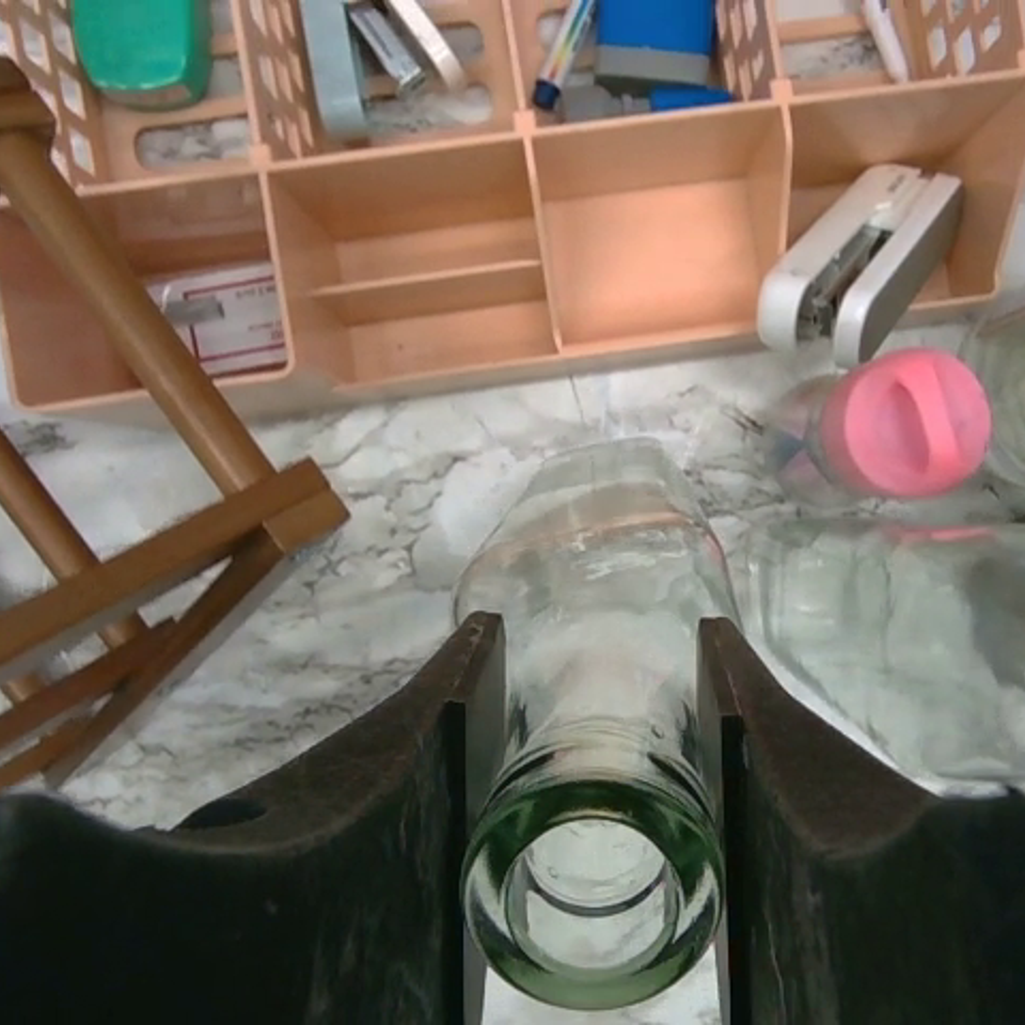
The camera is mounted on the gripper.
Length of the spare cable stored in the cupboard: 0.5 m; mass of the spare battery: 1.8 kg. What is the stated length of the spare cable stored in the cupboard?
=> The stated length of the spare cable is 0.5 m.
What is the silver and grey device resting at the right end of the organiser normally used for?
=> It appears to be a stapler, which is normally used for fastening sheets of paper together.
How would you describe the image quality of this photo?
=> Slightly soft, but adequately lit
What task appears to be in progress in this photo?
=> A gripper appears to be grasping a clear glass bottle by its neck.
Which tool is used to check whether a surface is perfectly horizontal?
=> A spirit level
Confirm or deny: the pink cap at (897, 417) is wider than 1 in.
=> yes
